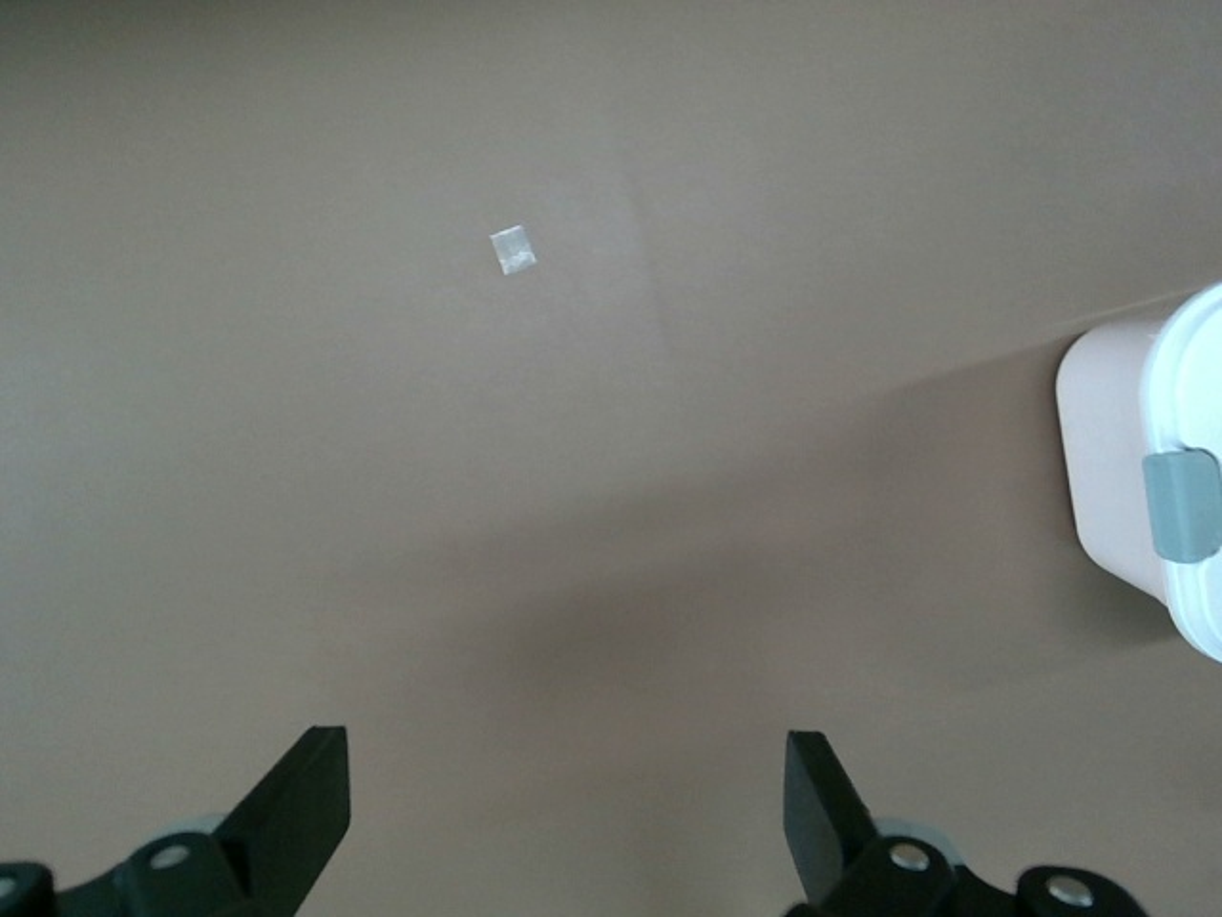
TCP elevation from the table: 39 centimeters
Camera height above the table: 54 centimeters
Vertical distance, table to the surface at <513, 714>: 0 centimeters
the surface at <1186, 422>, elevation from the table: 14 centimeters
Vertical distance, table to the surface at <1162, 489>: 14 centimeters
